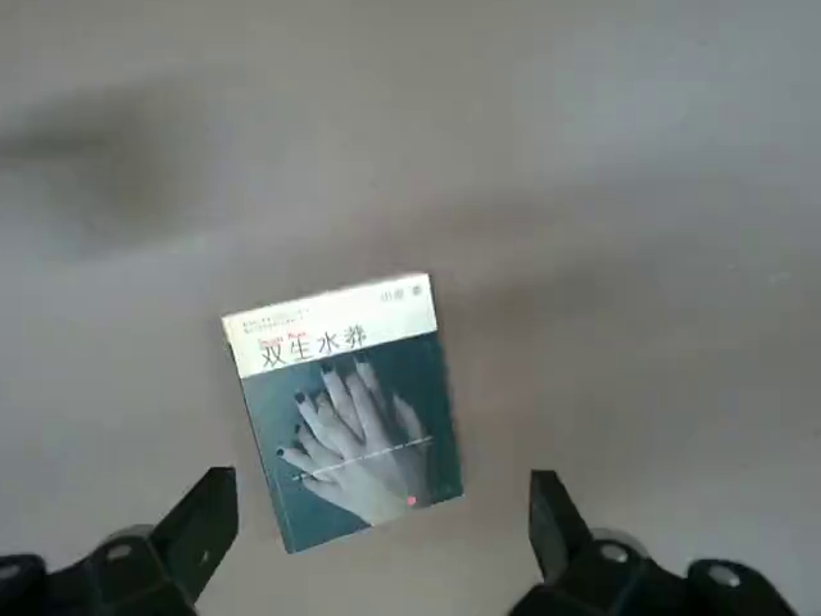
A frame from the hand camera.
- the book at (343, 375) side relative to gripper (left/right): left
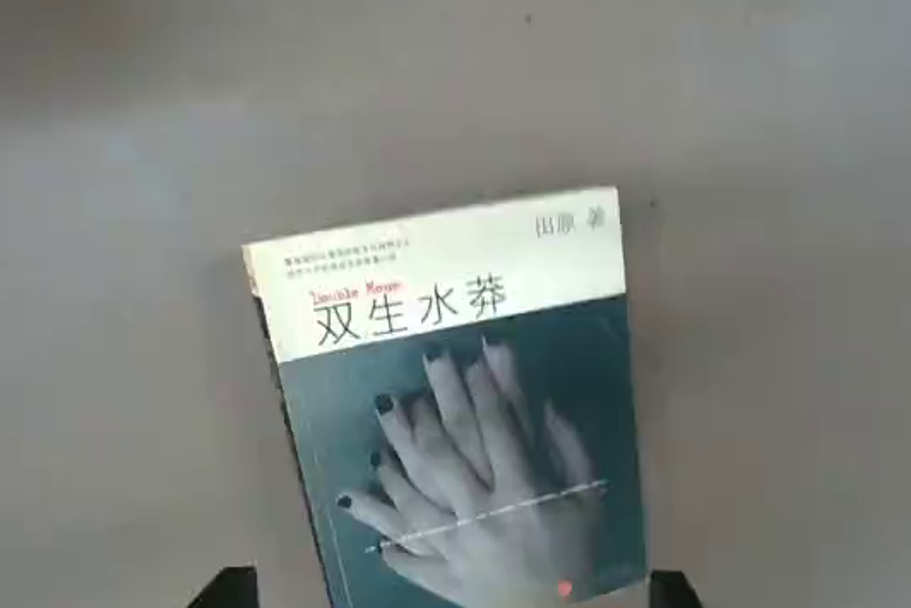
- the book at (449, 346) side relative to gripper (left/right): left
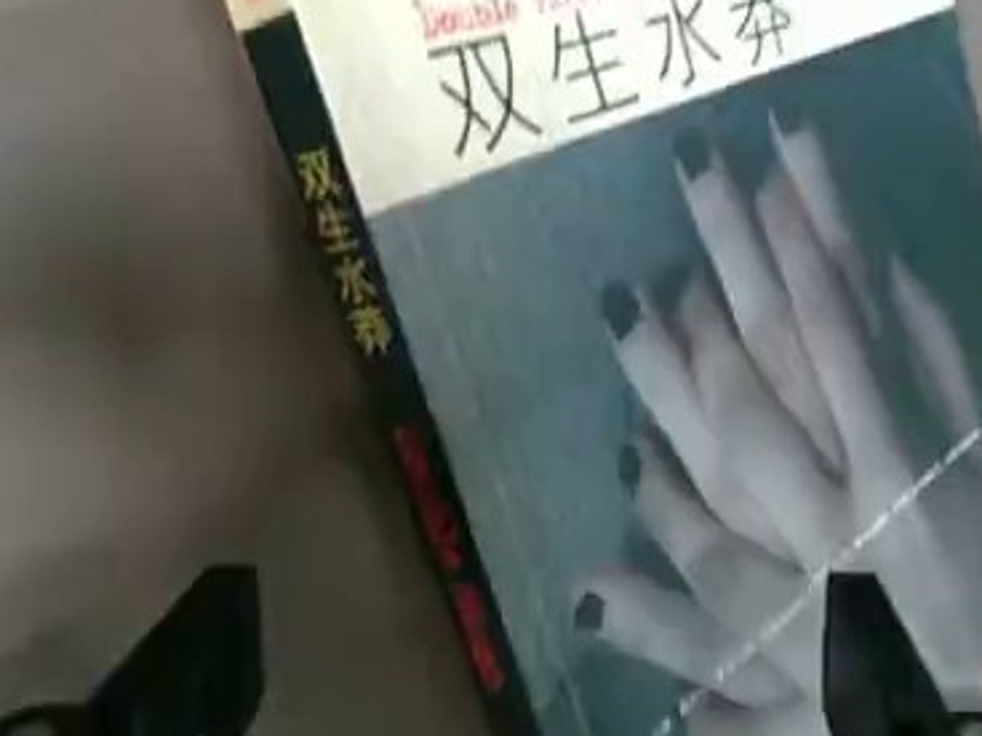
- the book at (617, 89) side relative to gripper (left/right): right
